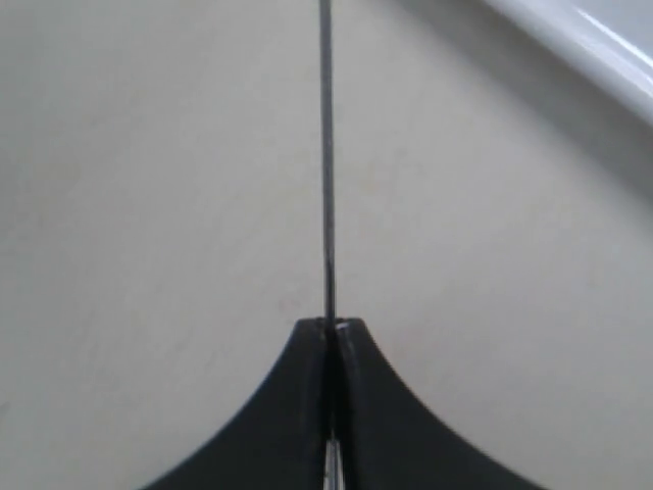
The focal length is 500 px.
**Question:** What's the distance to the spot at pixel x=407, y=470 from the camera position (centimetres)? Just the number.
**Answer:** 6.2

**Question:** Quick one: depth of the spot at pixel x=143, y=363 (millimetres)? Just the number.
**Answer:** 175

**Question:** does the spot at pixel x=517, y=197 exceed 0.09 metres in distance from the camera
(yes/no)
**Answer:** Yes.

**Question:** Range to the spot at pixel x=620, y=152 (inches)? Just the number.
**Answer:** 5.9

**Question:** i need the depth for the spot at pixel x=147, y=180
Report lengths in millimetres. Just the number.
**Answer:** 187

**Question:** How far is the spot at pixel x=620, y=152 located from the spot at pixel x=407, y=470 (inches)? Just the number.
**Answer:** 5.1

